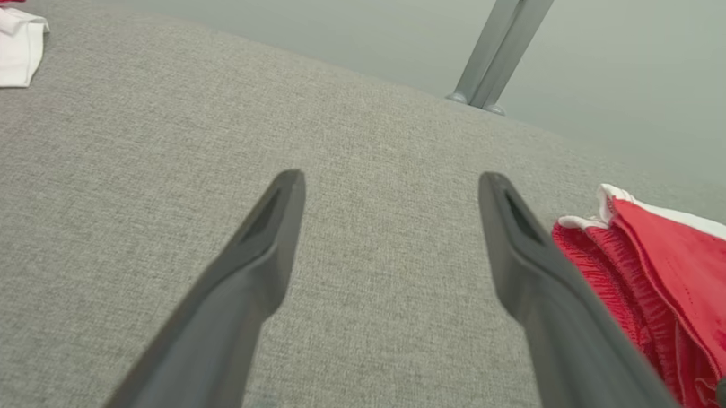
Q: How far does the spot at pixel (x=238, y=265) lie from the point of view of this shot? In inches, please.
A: ~3.1in
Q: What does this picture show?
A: A gripper's two grey fingers reach over a grey fabric-like surface, with folded red and white cloth at the right and a bit of white and red cloth at the upper left.
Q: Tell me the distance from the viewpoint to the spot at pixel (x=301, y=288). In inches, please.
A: ~7.9in
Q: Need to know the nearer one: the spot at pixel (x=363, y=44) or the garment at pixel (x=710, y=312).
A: the garment at pixel (x=710, y=312)
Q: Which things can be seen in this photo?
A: Two grey gripper fingers, a grey textured surface, red and white cloth items, and a grey metal post.
